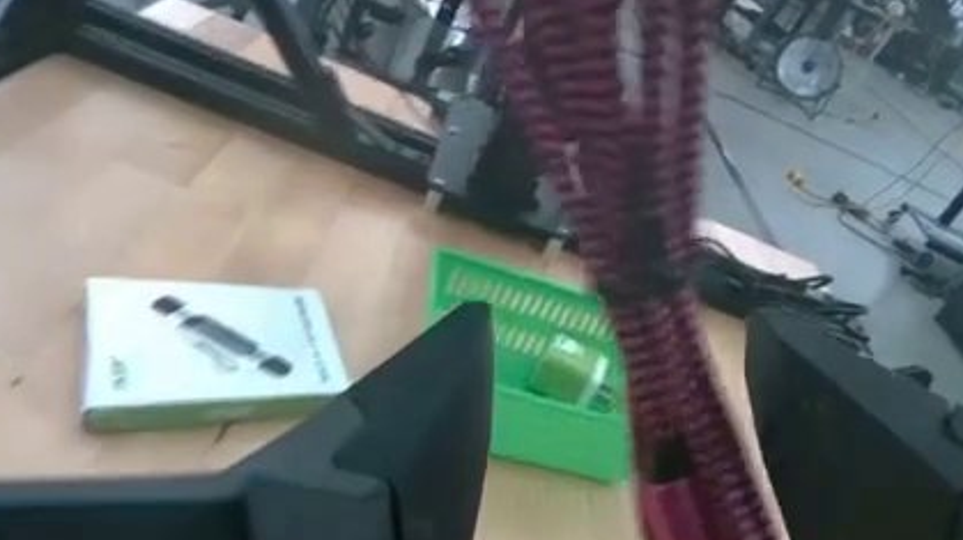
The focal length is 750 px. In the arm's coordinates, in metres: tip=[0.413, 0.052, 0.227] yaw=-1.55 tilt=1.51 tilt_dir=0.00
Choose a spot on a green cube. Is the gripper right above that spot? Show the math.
Green cube: pixel (566, 371)
Going straight down, the gripper lands: below the picture
Offset right in the picture ≈ 0.075 m
Offset up in the picture ≈ 0.283 m
Picture right, in the arm's axes = (cos(yaw), sin(yaw)) = (cos(-1.55), sin(-1.55)) = (0.021, -1.000)
Picture up, in the arm's axes = (-sin(yaw), cos(yaw)) = (1.000, 0.021)
Move = offset right × picture right + offset up × picture up = 0.075 × (0.021, -1.000) + 0.283 × (1.000, 0.021) = (0.285, -0.069) m
Target = tip + move = (0.413, 0.052) + (0.285, -0.069) = (0.698, -0.017) m
Distance to move = √(0.285² + (-0.069)²) = 0.293 m
Lined up (within 0.02 m)? 0.293 ≥ 0.02, so no
